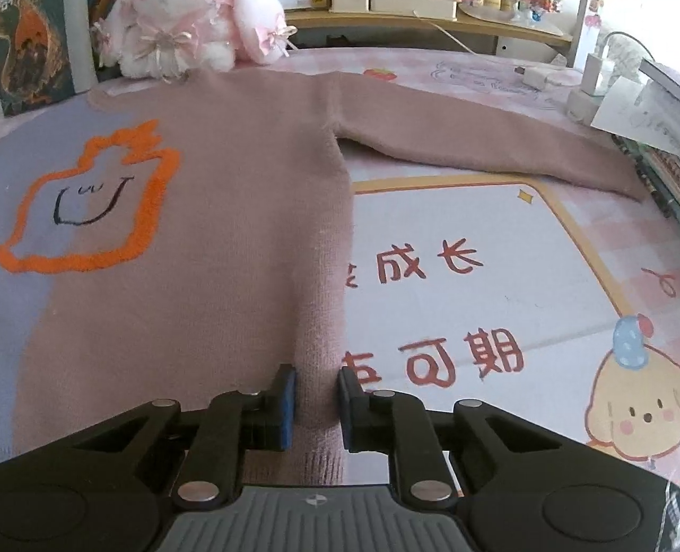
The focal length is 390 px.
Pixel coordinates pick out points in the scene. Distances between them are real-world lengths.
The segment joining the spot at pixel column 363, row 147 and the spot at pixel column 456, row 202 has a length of 8.6 centimeters.
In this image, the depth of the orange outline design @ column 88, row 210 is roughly 23.4 centimeters.
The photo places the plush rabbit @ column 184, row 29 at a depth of 35.4 centimeters.
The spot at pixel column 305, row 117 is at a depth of 29.7 centimeters.
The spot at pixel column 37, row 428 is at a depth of 12.6 centimeters.
